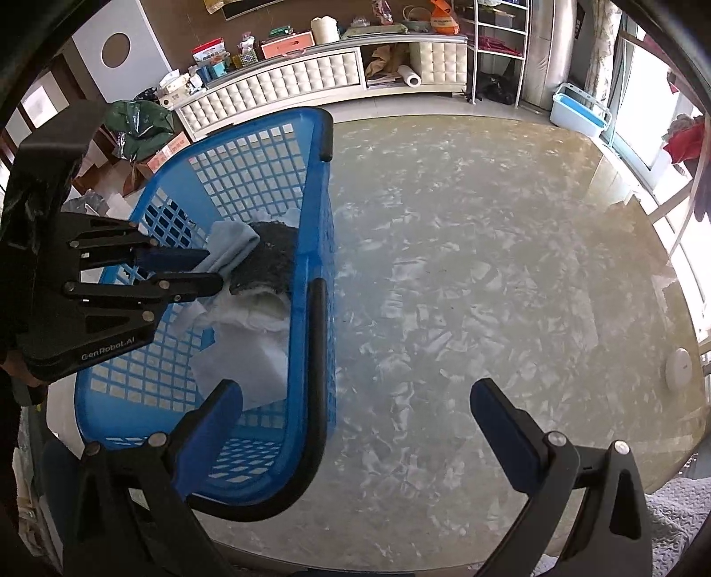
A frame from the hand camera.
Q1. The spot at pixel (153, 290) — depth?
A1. About 12.0 centimeters

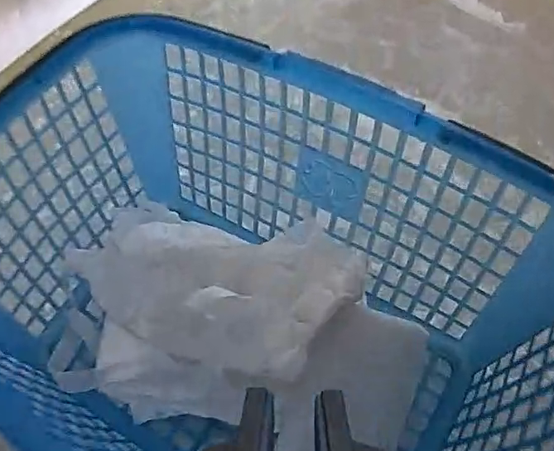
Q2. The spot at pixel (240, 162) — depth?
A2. About 25.7 centimeters

